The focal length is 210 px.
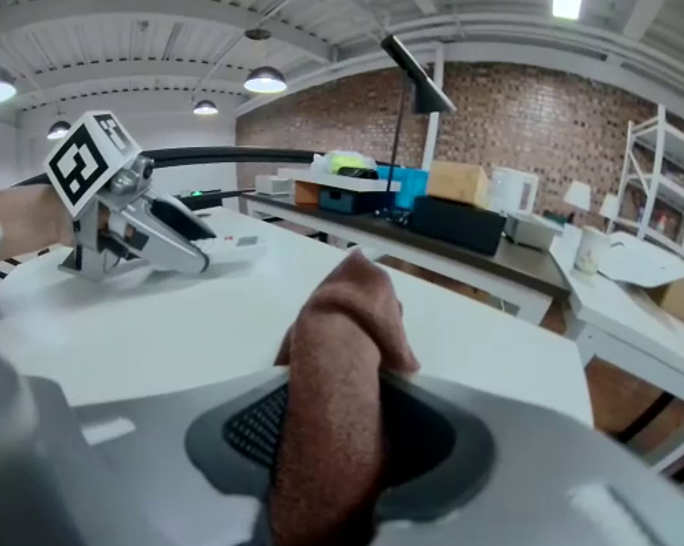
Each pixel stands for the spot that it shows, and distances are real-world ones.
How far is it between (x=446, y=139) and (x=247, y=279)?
2.748m

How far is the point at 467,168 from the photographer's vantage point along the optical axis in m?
0.375

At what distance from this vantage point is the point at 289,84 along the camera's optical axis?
304.6 centimetres

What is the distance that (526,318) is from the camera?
33.8 cm

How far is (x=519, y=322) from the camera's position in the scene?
0.176m

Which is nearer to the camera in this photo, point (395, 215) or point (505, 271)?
point (505, 271)

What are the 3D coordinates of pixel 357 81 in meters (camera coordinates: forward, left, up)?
(2.423, -0.234, 2.861)

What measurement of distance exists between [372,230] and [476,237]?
0.239 metres

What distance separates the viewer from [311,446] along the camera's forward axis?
7.4 cm

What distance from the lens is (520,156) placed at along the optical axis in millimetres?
1579

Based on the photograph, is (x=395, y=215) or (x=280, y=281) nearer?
(x=280, y=281)

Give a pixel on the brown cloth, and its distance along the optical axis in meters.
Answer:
(329, 407), 0.074 meters

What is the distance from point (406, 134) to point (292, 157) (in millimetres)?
1987

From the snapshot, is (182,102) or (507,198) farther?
(182,102)

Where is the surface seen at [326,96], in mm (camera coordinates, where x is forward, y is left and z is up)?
(2846, 250, 2967)

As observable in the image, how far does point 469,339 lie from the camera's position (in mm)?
156

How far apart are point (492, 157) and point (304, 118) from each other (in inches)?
127.08

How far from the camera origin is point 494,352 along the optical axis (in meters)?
0.141
